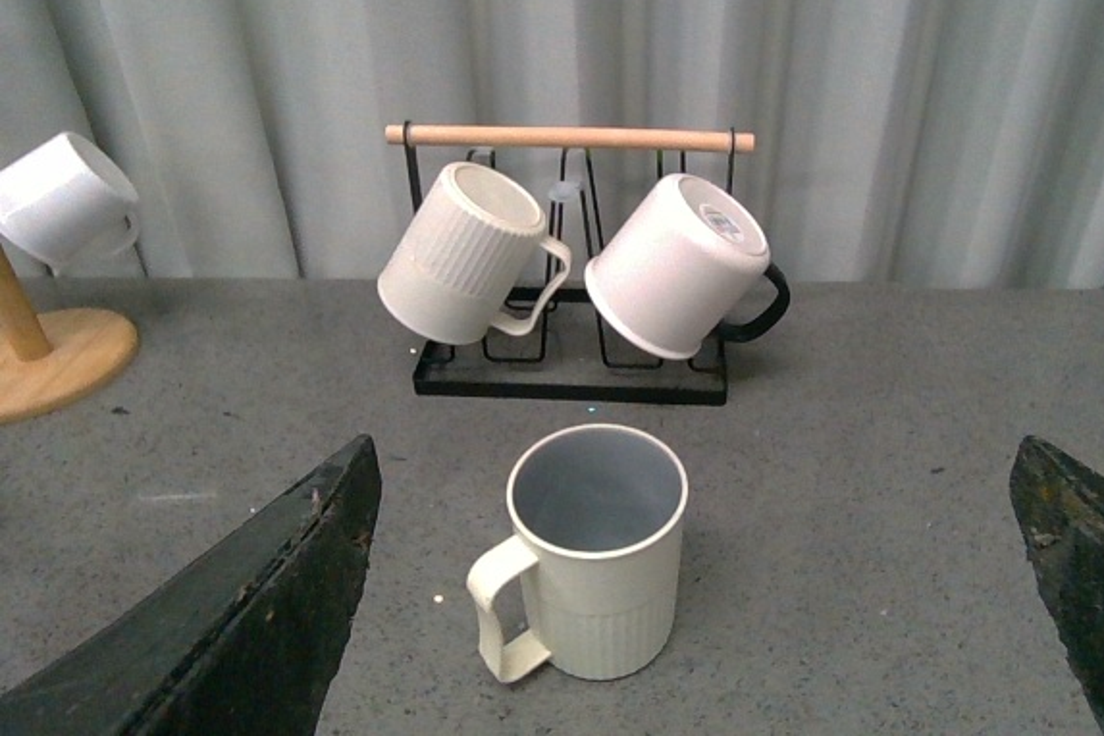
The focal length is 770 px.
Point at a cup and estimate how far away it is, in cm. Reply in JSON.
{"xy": [598, 494], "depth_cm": 40.9}
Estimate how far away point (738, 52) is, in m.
0.611
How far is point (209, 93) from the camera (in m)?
0.600
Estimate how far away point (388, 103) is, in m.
0.610
